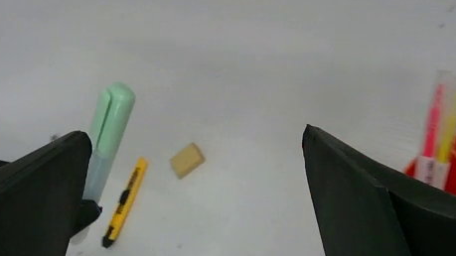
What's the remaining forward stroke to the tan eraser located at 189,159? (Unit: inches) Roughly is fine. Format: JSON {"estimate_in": 5}
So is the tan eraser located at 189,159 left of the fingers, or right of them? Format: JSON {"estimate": "left"}
